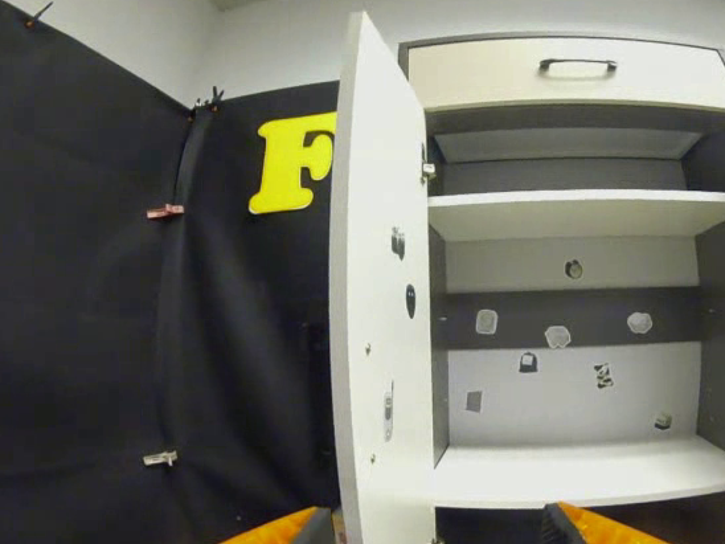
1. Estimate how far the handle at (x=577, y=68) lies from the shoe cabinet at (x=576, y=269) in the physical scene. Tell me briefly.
The distance from the shoe cabinet at (x=576, y=269) to the handle at (x=577, y=68) is 42.2 cm.
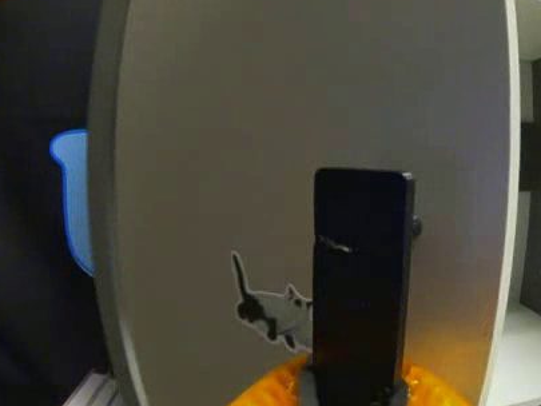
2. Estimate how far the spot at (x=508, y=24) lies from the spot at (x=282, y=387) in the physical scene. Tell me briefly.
The distance from the spot at (x=282, y=387) to the spot at (x=508, y=24) is 14.8 cm.
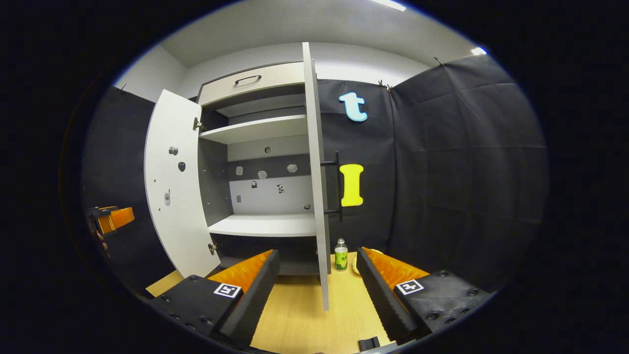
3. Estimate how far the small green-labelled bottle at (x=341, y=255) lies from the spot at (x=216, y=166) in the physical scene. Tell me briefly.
The distance from the spot at (x=216, y=166) to the small green-labelled bottle at (x=341, y=255) is 80.5 cm.
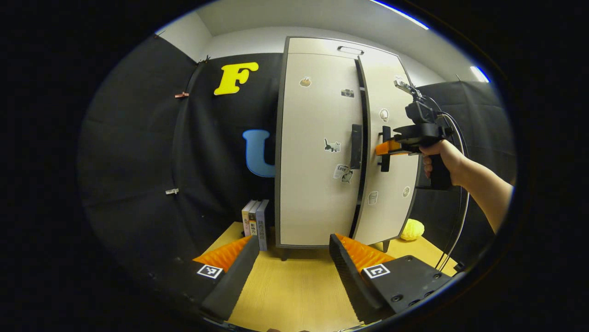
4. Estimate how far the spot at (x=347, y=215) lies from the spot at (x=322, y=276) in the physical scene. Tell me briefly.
The distance from the spot at (x=322, y=276) to the spot at (x=347, y=215) is 30.8 cm.
